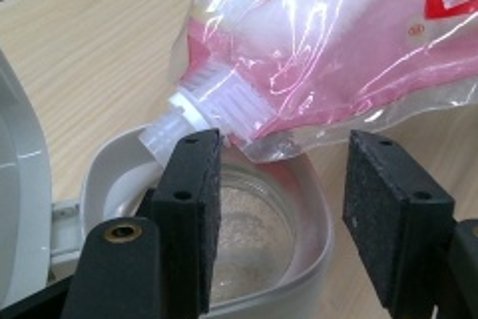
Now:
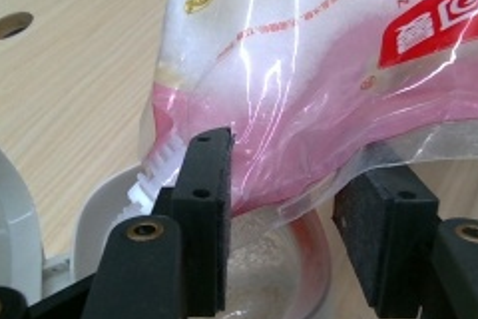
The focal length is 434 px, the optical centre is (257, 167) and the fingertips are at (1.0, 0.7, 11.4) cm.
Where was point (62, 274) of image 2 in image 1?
[71, 218]
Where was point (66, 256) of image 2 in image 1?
[76, 201]
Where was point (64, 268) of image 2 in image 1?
[73, 212]
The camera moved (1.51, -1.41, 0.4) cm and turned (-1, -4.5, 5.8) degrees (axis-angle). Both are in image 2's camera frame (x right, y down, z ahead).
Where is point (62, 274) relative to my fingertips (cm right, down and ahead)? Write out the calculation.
In image 1: (71, 218)
Lens distortion: small
Corrected for the turn = (71, 218) rotated by (1, 4.5, -5.8) degrees = (116, 225)
Parallax in x = 116 - 62 = 54 px
Pixels from centre = 116 - 257 = -141 px
Depth = (focal length × move right - pixels from centre × move ahead) / parallax = (434 × 1.51 - (-141) × 0.4) / 54 = (655.34 - (-56.4)) / 54 = 711.74 / 54 = 13.2 cm
Right of the camera = (x - centre x) × depth / focal length = (62 - 257) × 13.2 / 434 = -5.9 cm
Down from the camera = (y - centre y) × depth / focal length = (274 - 167) × 13.2 / 434 = 3.3 cm
From the fingertips = (right, down, depth) - fingertips = (-5.9, 3.3, 13.2) - (1.0, 0.7, 11.4) = (-6.9, 2.6, 1.8) cm
Between the fingers? no
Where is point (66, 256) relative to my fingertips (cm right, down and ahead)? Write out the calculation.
In image 1: (76, 201)
Lens distortion: small
Corrected for the turn = (76, 201) rotated by (1, 4.5, -5.8) degrees = (119, 208)
Parallax in x = 119 - 66 = 53 px
Pixels from centre = 119 - 257 = -138 px
Depth = (focal length × move right - pixels from centre × move ahead) / parallax = (434 × 1.51 - (-138) × 0.4) / 53 = (655.34 - (-55.2)) / 53 = 710.54 / 53 = 13.4 cm
Right of the camera = (x - centre x) × depth / focal length = (66 - 257) × 13.4 / 434 = -5.9 cm
Down from the camera = (y - centre y) × depth / focal length = (256 - 167) × 13.4 / 434 = 2.7 cm
From the fingertips = (right, down, depth) - fingertips = (-5.9, 2.7, 13.4) - (1.0, 0.7, 11.4) = (-6.9, 2.0, 2.0) cm
Between the fingers? no
